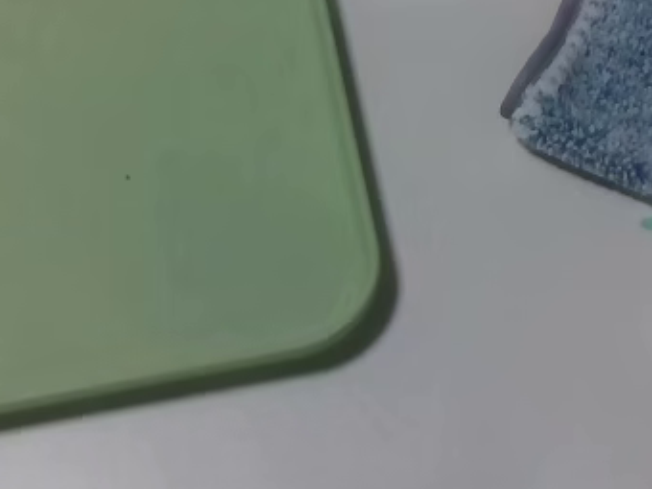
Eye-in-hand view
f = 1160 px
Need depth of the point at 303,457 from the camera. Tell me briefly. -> Depth: 370 mm.
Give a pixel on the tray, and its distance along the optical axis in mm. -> 22,54, 456 mm
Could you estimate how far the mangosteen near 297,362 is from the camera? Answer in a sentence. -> I don't see the mangosteen anywhere in the frame.
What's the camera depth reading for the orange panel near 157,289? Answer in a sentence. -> No orange panel in view, so I can't say.
